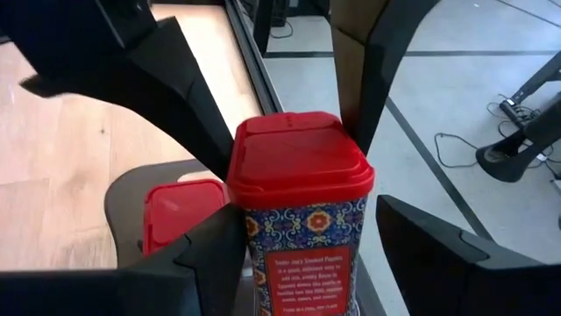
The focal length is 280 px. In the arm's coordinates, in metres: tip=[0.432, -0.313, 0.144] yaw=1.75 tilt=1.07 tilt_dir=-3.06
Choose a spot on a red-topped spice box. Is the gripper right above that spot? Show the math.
Red-topped spice box: at (298, 167)
Going straight down, the gripper lands at: (310, 207)
Offset right in the picture: about -0.011 m
Offset up in the picture: about -0.002 m
Picture right, in the arm's axes = (cos(yaw), sin(yaw)) = (cos(1.75), sin(1.75)) = (-0.178, 0.984)
Picture up, in the arm's axes = (-sin(yaw), cos(yaw)) = (-0.984, -0.178)
Move = offset right * picture right + offset up * picture up = -0.011 * (-0.178, 0.984) + (-0.002) * (-0.984, -0.178) = (0.004, -0.010) m
New position = tip + move = (0.432, -0.313) + (0.004, -0.010) = (0.436, -0.323) m
Length of the move = sqrt(0.004^2 + (-0.010)^2) = 0.011 m
Lined up (within 0.02 m)? 0.011 < 0.02, so yes
